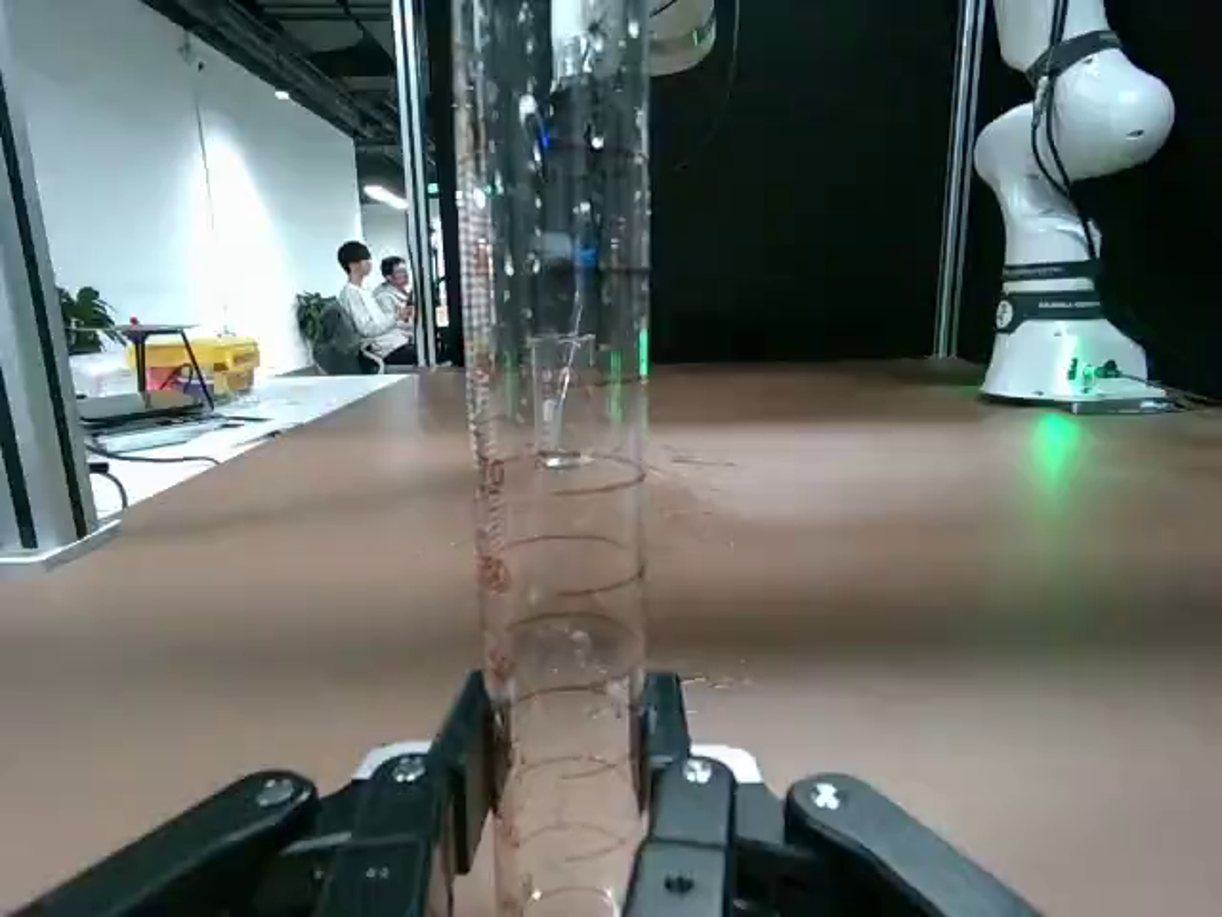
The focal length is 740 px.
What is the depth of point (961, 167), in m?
1.593
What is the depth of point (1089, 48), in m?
0.857
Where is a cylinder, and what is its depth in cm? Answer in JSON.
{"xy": [548, 75], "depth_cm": 11.2}
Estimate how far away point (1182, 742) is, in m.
0.264
